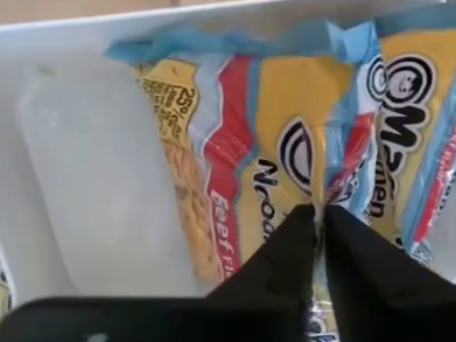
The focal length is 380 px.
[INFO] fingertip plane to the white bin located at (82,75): 3.4 inches
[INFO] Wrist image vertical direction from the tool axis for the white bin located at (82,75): up
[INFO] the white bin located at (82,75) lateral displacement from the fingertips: 4.3 inches left
